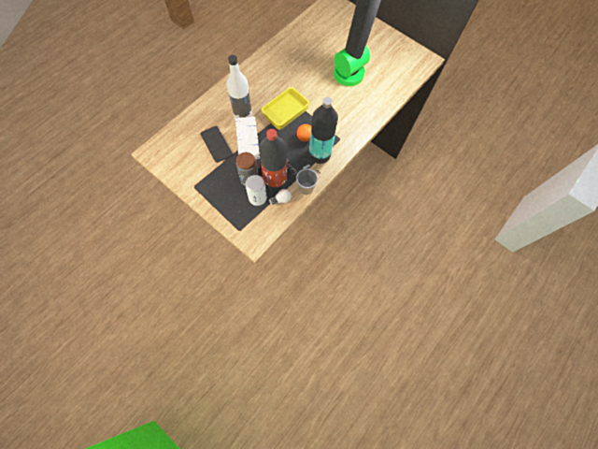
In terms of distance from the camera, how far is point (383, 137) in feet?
7.623

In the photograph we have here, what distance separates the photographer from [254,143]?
1362 mm

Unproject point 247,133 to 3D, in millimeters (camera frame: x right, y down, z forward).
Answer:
(-196, -345, 1378)

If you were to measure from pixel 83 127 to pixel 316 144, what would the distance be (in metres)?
1.916

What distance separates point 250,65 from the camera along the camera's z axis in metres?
1.589

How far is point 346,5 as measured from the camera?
1.737 m

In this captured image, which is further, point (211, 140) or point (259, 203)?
point (211, 140)

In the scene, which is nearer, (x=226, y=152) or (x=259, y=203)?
(x=259, y=203)

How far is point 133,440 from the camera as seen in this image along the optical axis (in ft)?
4.916

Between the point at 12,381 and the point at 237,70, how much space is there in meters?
1.942

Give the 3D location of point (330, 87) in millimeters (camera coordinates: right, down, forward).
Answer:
(134, -586, 1557)

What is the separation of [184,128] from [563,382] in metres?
2.288

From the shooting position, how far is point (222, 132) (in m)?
1.462

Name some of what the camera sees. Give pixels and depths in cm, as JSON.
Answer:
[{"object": "jar", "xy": [246, 166], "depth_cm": 124.7}, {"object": "bottle", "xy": [274, 161], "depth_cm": 116.6}, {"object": "can", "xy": [256, 190], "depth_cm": 123.7}]

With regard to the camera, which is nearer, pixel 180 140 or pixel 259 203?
pixel 259 203

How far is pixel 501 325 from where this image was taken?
203.9cm

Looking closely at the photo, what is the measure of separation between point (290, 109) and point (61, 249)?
1618 mm

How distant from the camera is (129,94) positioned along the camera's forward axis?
2546mm
